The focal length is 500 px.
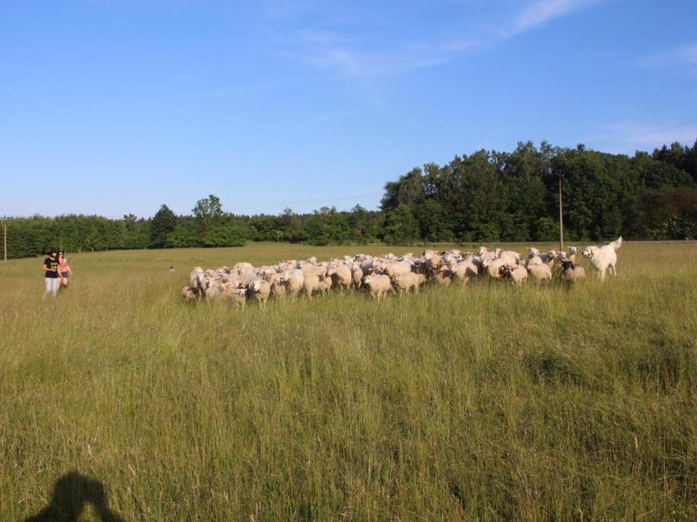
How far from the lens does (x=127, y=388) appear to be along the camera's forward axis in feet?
19.1

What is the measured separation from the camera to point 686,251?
2645cm

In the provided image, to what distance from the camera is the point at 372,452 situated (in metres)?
4.20

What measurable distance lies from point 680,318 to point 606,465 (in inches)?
198

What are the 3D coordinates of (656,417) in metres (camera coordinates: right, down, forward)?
(2.81, 1.44, 4.61)

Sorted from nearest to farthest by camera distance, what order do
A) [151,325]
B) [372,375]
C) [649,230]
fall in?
[372,375] < [151,325] < [649,230]

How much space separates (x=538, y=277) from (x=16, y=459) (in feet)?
43.7

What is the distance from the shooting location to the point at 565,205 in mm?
65342

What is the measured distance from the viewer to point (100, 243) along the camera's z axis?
78996mm

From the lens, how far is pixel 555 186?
237ft

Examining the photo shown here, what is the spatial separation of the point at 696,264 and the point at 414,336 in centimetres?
1466

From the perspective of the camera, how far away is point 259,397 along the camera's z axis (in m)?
5.46

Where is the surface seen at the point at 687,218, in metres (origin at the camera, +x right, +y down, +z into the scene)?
(33.73, -4.18, 50.21)

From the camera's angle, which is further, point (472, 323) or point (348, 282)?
point (348, 282)

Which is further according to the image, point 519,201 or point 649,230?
point 519,201

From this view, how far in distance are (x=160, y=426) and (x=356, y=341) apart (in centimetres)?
328

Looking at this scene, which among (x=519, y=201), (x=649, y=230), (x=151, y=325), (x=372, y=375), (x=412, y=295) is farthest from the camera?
(x=519, y=201)

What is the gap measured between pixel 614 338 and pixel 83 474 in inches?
262

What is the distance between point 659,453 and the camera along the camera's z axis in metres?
4.09

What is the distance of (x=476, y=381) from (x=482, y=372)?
36 cm

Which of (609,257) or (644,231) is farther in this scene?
(644,231)

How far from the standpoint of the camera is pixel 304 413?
5.20m

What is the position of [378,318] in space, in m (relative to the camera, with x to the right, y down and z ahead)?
(0.60, 1.15, 10.03)
